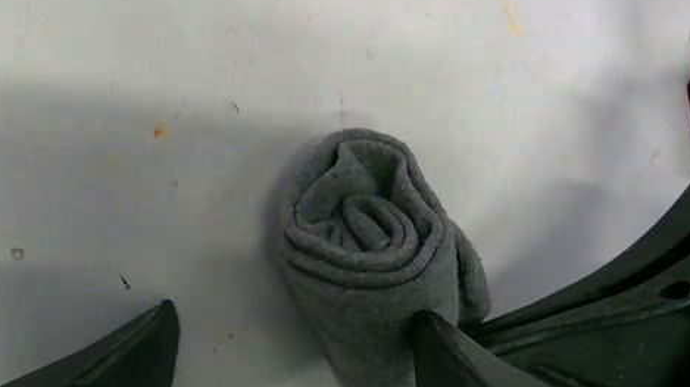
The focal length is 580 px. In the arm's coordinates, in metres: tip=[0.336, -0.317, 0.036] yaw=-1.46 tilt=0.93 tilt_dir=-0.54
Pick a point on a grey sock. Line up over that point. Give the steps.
Grey sock: at (372, 255)
Where the gripper would land: (245, 301)
Error right in the image ~ 0.019 m
Error up in the image ~ 0.017 m
Image right, in the arm's axes = (cos(yaw), sin(yaw)) = (cos(-1.46), sin(-1.46)) = (0.111, -0.994)
Image up, in the arm's axes = (-sin(yaw), cos(yaw)) = (0.994, 0.111)
Move = error right * image right + error up * image up = 0.019 * (0.111, -0.994) + 0.017 * (0.994, 0.111) = (0.019, -0.017) m
New position = tip + move = (0.336, -0.317) + (0.019, -0.017) = (0.355, -0.334) m
Distance to move = sqrt(0.019**2 + (-0.017)**2) = 0.025 m
Already lined up (within 0.02 m)? 0.025 >= 0.02, so no
